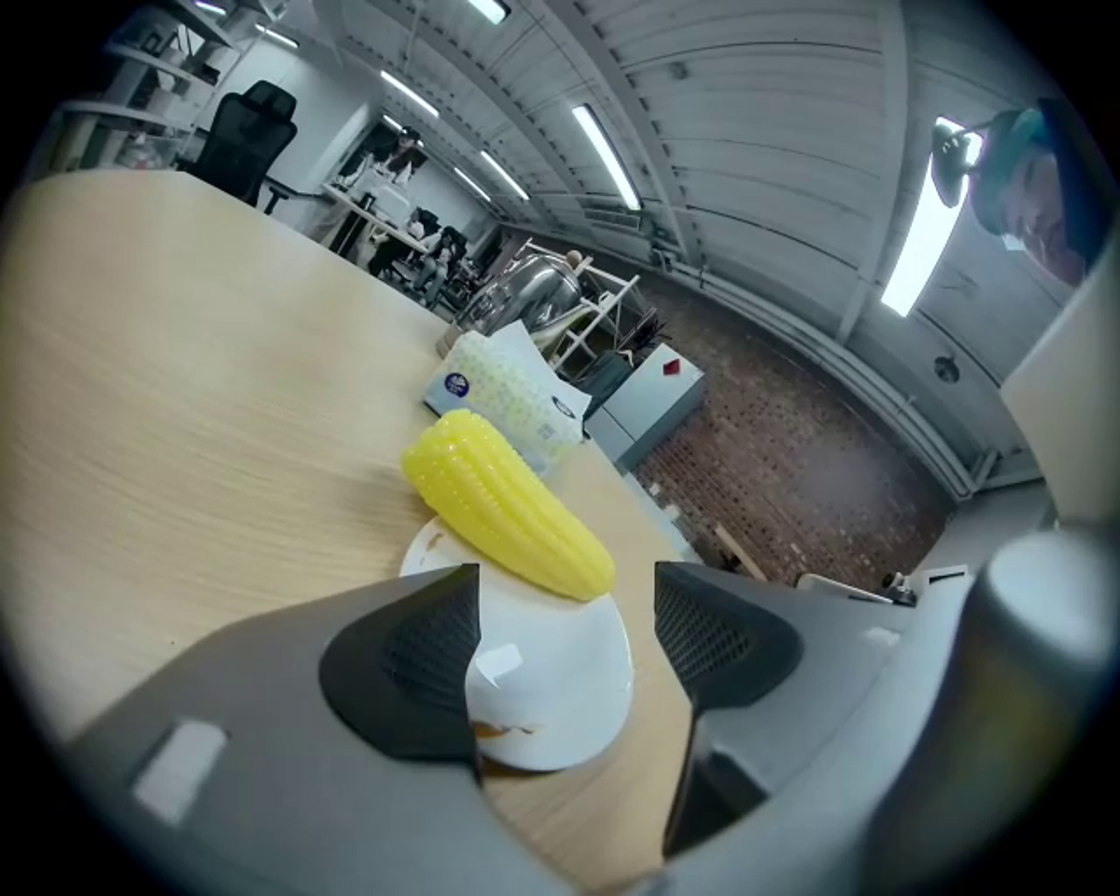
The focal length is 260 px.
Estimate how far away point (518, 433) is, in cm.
21.9
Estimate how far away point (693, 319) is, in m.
2.74
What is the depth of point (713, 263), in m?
2.56
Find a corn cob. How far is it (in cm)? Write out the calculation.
Pixel: (504, 503)
Endpoints: (478, 550), (543, 485)
Size in the image = √((543 − 478)² + (550 − 485)²) = 92 px
Real size ≈ 4.6 cm
Distance = focal length × real size / size in the image = 260 × 4.6 / 92 = 13.0 cm
